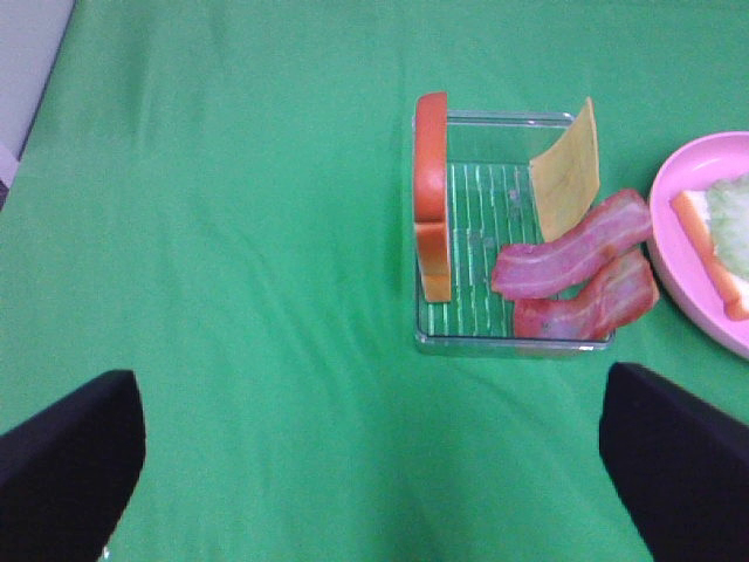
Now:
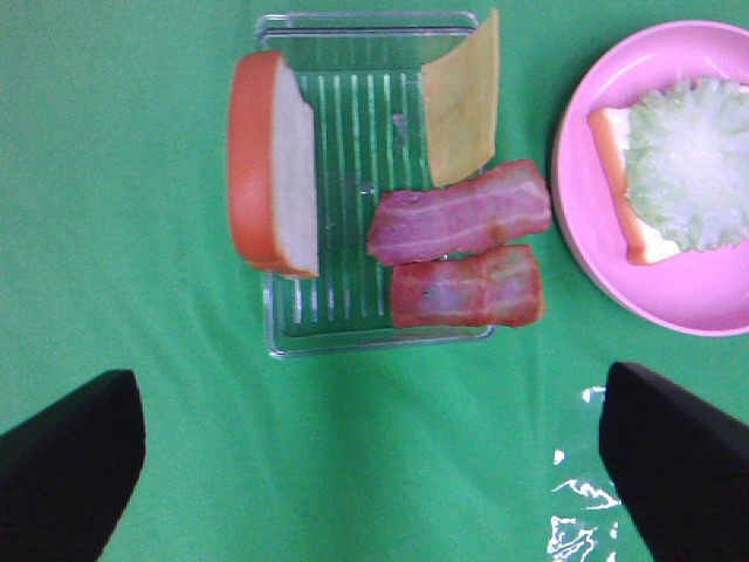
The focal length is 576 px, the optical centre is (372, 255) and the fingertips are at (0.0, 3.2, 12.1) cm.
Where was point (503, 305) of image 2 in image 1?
[620, 306]
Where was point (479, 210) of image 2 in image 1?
[589, 242]
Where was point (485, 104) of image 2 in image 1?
[587, 163]
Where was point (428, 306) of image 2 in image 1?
[548, 336]
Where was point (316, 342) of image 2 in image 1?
[451, 341]
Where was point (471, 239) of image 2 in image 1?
[583, 269]
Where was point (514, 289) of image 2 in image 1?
[628, 289]
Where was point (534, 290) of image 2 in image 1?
[647, 282]
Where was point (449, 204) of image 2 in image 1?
[561, 250]
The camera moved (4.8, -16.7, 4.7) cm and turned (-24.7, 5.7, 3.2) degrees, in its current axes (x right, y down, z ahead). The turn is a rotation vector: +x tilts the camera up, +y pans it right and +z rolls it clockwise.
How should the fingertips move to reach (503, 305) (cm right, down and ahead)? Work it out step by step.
In image 1: (620, 306)
Lens distortion: small
Without the rotation = (620, 306) rotated by (24.7, -5.7, -3.2) degrees = (562, 39)
Parallax in y = 39 − 305 = -266 px
Pixels from centre = 39 − 255 = -216 px
Depth = (focal length × move down − pixels from centre × move ahead) / parallax = (576 × (-16.7) − (-216) × 4.7) / (-266) = (-9619.2 − (-1015.2)) / (-266) = -8604 / (-266) = 32.3 cm
Right of the camera = (x − centre x) × depth / focal length = (503 − 372) × 32.3 / 576 = 7.3 cm
Down from the camera = (y − centre y) × depth / focal length = (305 − 255) × 32.3 / 576 = 2.8 cm
Offset = (right, down, depth) − fingertips = (7.3, 2.8, 32.3) − (0.0, 3.2, 12.1) = (7.3, -0.4, 20.2) cm
Between the fingers? no
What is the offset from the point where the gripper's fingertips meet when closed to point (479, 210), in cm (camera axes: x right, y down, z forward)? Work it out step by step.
In image 1: (589, 242)
Lens distortion: small
Without the rotation = (589, 242) rotated by (24.7, -5.7, -3.2) degrees = (537, -33)
Parallax in y = -33 − 210 = -243 px
Pixels from centre = -33 − 255 = -288 px
Depth = (focal length × move down − pixels from centre × move ahead) / parallax = (576 × (-16.7) − (-288) × 4.7) / (-243) = (-9619.2 − (-1353.6)) / (-243) = -8265.6 / (-243) = 34.0 cm
Right of the camera = (x − centre x) × depth / focal length = (479 − 372) × 34.0 / 576 = 6.3 cm
Down from the camera = (y − centre y) × depth / focal length = (210 − 255) × 34.0 / 576 = -2.7 cm
Offset = (right, down, depth) − fingertips = (6.3, -2.7, 34.0) − (0.0, 3.2, 12.1) = (6.3, -5.9, 21.9) cm
Between the fingers? no
